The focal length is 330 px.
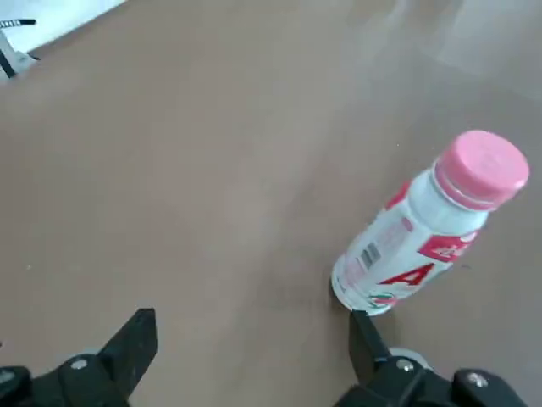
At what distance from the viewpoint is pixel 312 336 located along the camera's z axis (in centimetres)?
30.7

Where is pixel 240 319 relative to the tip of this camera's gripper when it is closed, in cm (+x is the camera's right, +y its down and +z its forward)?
(-2.1, 5.3, 15.1)

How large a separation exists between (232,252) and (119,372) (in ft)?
0.765

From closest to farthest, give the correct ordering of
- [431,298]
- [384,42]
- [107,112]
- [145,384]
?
[145,384]
[431,298]
[107,112]
[384,42]

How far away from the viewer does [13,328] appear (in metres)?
0.282

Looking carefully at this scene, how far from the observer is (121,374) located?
0.109 m

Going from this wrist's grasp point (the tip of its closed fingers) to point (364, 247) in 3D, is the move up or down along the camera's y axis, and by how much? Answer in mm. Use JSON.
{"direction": "up", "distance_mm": 20}

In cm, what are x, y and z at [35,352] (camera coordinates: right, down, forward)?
(-20.0, 12.1, 27.4)

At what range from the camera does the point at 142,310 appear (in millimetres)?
135

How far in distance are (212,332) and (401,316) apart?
186 millimetres

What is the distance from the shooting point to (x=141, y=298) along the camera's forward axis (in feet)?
1.005

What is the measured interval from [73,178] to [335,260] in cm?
30.3

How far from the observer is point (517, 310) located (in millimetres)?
342

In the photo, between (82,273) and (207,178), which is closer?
(82,273)

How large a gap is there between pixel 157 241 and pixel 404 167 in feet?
1.041

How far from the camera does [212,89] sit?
1.524 feet

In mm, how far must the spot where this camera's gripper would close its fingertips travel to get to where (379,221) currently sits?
120

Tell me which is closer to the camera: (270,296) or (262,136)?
(270,296)

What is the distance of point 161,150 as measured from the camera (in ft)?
1.305

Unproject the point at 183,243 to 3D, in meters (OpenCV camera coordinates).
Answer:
(-0.092, 0.037, 0.339)

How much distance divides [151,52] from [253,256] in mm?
362

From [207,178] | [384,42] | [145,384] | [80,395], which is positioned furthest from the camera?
[384,42]

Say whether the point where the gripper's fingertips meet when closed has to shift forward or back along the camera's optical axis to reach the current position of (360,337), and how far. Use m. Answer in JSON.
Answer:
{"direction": "back", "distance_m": 0.037}

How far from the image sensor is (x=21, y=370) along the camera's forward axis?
0.093m

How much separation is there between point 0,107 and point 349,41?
525mm

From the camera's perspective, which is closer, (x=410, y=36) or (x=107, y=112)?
(x=107, y=112)

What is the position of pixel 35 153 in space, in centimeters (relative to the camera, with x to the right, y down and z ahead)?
(-27.3, -6.4, 37.6)
